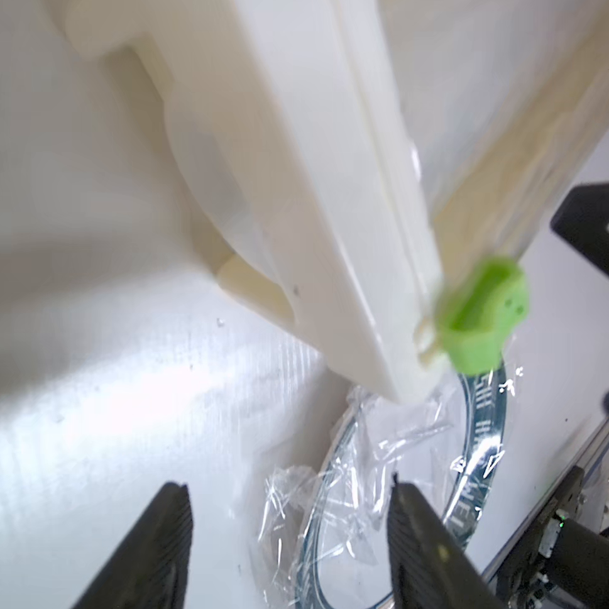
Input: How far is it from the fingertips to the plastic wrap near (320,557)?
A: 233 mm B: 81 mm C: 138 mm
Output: C
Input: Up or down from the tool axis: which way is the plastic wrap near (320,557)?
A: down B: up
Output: A
